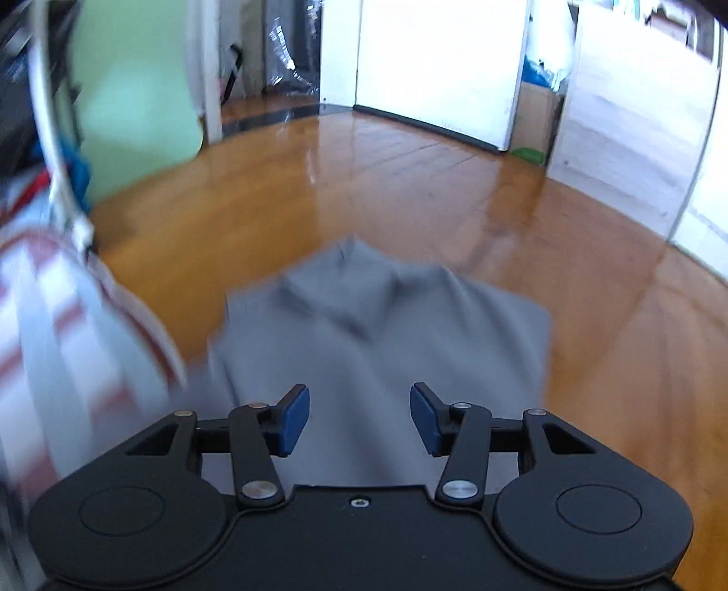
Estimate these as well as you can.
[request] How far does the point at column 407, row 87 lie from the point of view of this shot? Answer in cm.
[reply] 108.1
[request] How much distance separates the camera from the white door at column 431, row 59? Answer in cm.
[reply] 94.6
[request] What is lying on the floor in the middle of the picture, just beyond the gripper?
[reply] A piece of grey fabric
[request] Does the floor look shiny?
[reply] Yes, the brown floor reflects light.
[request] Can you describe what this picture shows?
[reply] A black gripper with blue-lined fingertips is held over a blurry grey cloth on a glossy brown floor, with white and pale green panels in the background and striped fabric at the left.
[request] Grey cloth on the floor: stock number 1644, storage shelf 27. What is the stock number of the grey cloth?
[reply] 1644
